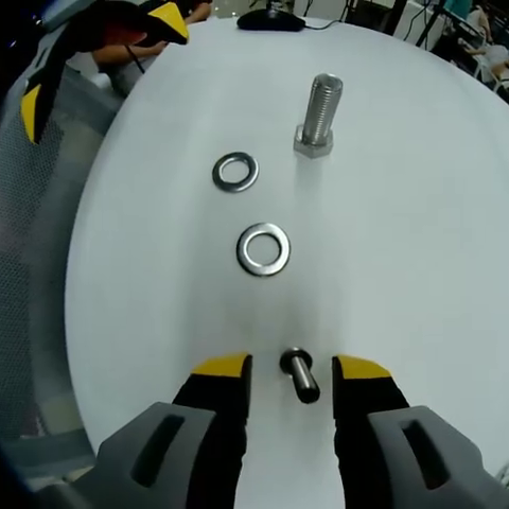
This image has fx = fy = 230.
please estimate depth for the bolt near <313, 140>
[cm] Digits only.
15.2
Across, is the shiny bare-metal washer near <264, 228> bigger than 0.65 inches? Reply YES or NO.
YES
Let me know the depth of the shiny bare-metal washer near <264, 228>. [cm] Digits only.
15.1
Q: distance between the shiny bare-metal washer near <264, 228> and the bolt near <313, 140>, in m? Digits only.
0.077
